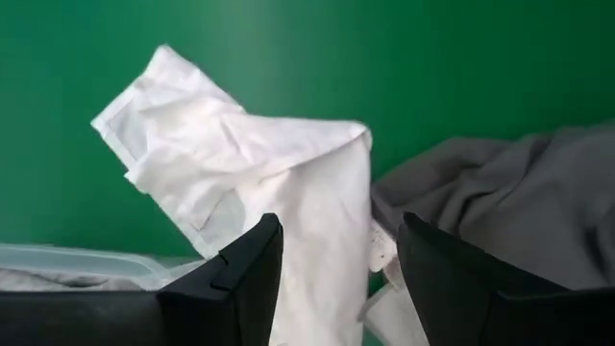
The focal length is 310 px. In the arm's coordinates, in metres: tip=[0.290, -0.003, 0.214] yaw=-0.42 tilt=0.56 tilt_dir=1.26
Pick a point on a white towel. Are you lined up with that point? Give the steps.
White towel: at (259, 183)
Going straight down, the gripper lands at: (335, 236)
Offset right in the image ≈ -0.074 m
Offset up in the image ≈ 0.052 m
Image right, in the arm's axes = (cos(yaw), sin(yaw)) = (cos(-0.42), sin(-0.42)) = (0.913, -0.408)
Image up, in the arm's axes = (-sin(yaw), cos(yaw)) = (0.408, 0.913)
Move = offset right × image right + offset up × image up = -0.074 × (0.913, -0.408) + 0.052 × (0.408, 0.913) = (-0.046, 0.078) m
New position = tip + move = (0.290, -0.003) + (-0.046, 0.078) = (0.244, 0.075) m
Distance to move = √((-0.046)² + 0.078²) = 0.091 m
Lined up (within 0.02 m)? 0.091 ≥ 0.02, so no
